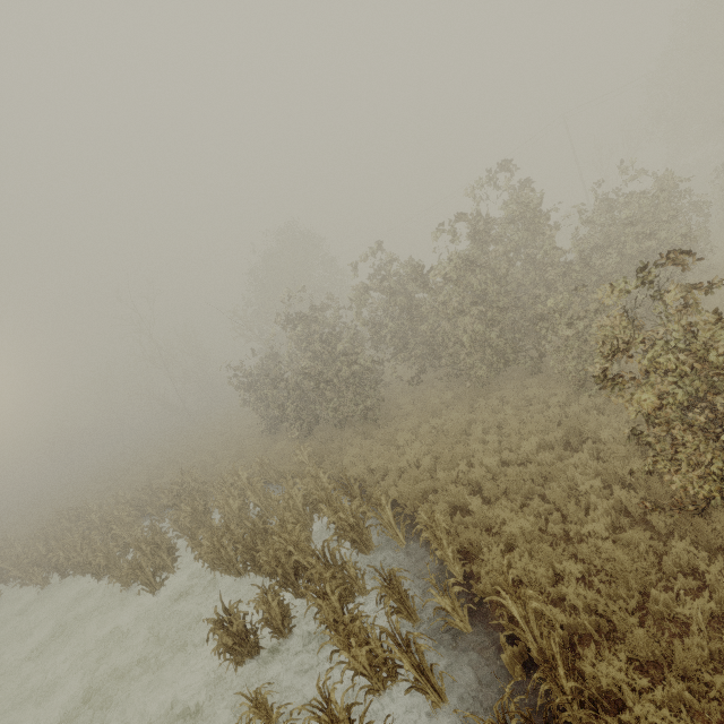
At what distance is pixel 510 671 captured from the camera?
5418mm

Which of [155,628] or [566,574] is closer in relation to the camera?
[566,574]

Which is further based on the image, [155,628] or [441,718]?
[155,628]

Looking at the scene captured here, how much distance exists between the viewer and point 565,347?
36.2 feet

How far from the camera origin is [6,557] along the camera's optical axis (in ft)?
61.7

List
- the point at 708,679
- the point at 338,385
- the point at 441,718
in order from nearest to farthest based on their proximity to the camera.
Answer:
the point at 708,679, the point at 441,718, the point at 338,385

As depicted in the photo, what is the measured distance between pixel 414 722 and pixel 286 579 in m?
4.05

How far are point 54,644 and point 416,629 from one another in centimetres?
1408

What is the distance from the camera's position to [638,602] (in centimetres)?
556

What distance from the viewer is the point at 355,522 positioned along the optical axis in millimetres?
9141

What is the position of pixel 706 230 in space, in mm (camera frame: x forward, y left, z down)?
(14461, -13760, -5265)

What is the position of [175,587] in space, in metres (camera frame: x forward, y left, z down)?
(12.39, 6.37, 7.72)

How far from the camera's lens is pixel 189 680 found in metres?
8.64

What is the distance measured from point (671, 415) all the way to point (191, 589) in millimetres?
13778

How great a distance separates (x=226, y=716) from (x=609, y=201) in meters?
19.5

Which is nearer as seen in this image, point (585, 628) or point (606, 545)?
point (585, 628)

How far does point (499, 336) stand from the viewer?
13508 mm

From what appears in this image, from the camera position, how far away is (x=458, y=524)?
8625 millimetres

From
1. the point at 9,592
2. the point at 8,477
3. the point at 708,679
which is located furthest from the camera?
the point at 8,477

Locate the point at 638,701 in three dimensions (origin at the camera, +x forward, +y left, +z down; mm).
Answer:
(4363, -3334, 4097)

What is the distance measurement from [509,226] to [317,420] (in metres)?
12.0
